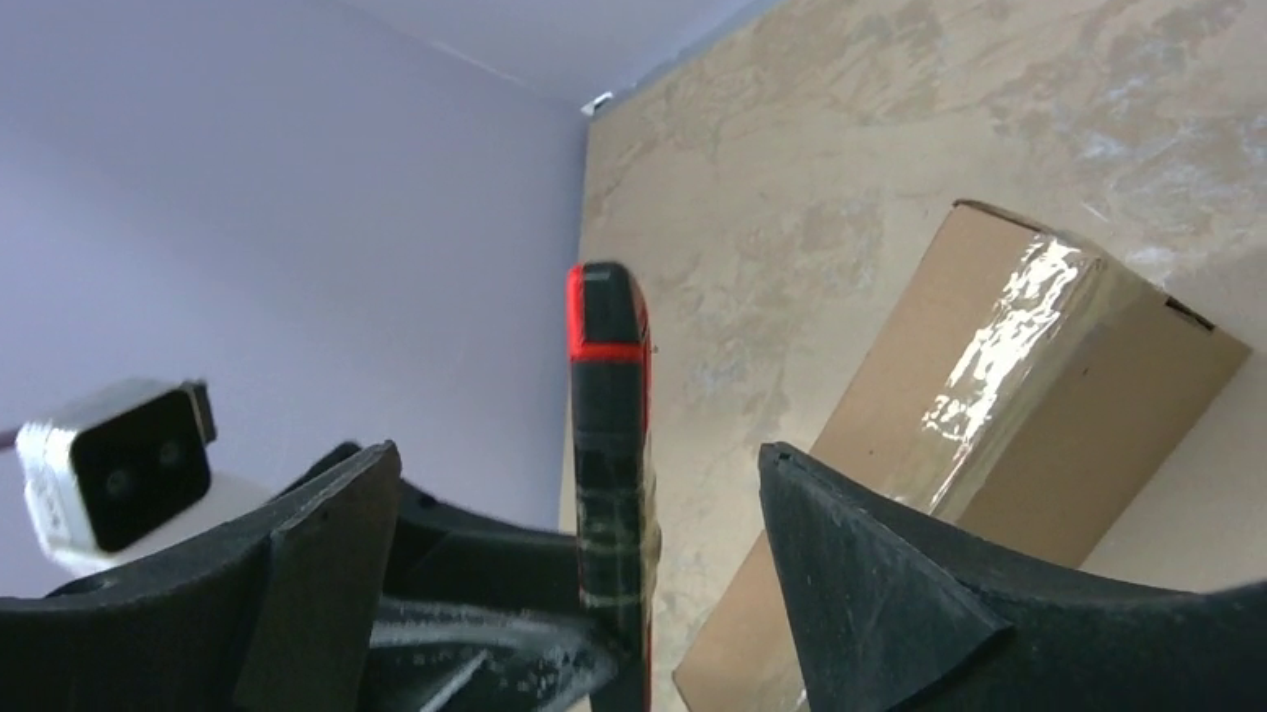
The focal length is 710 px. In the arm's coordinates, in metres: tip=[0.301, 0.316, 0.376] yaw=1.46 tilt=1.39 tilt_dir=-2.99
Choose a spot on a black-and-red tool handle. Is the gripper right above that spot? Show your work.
Black-and-red tool handle: at (608, 313)
Where the gripper would land: (650, 468)
Error right in the picture ≈ 0.009 m (measured parallel to the ground, though from here the point appears left of the landing spot)
Error up in the picture ≈ 0.030 m
Picture right, in the arm's axes = (cos(yaw), sin(yaw)) = (cos(1.46), sin(1.46)) = (0.111, 0.994)
Picture up, in the arm's axes = (-sin(yaw), cos(yaw)) = (-0.994, 0.111)
Move = error right × picture right + error up × picture up = 0.009 × (0.111, 0.994) + 0.030 × (-0.994, 0.111) = (-0.029, 0.012) m
New position = tip + move = (0.301, 0.316) + (-0.029, 0.012) = (0.272, 0.328) m
Distance to move = √((-0.029)² + 0.012²) = 0.031 m
Lined up (within 0.02 m)? 0.031 ≥ 0.02, so no
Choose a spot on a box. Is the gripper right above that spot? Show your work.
Box: at (1044, 373)
Where the gripper would land: (650, 468)
Error right in the picture ≈ 0.023 m
Error up in the picture ≈ 0.051 m
Picture right, in the arm's axes = (cos(yaw), sin(yaw)) = (cos(1.46), sin(1.46)) = (0.111, 0.994)
Picture up, in the arm's axes = (-sin(yaw), cos(yaw)) = (-0.994, 0.111)
Move = error right × picture right + error up × picture up = 0.023 × (0.111, 0.994) + 0.051 × (-0.994, 0.111) = (-0.048, 0.029) m
New position = tip + move = (0.301, 0.316) + (-0.048, 0.029) = (0.253, 0.345) m
Distance to move = √((-0.048)² + 0.029²) = 0.056 m
Lined up (within 0.02 m)? 0.056 ≥ 0.02, so no
